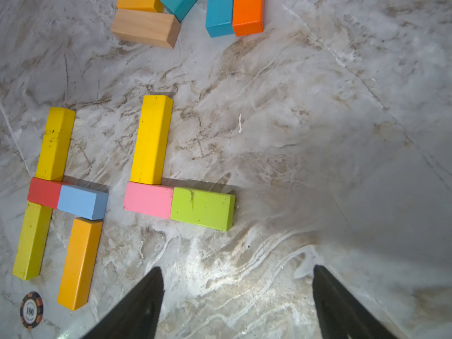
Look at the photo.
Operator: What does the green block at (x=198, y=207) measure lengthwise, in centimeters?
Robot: 6.2
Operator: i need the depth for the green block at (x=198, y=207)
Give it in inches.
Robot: 7.0
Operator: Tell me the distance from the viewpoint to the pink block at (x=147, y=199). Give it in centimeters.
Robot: 19.4
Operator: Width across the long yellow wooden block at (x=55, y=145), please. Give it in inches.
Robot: 1.3
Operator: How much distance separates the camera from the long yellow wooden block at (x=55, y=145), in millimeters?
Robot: 245
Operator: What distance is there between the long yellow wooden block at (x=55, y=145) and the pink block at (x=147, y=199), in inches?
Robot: 6.4
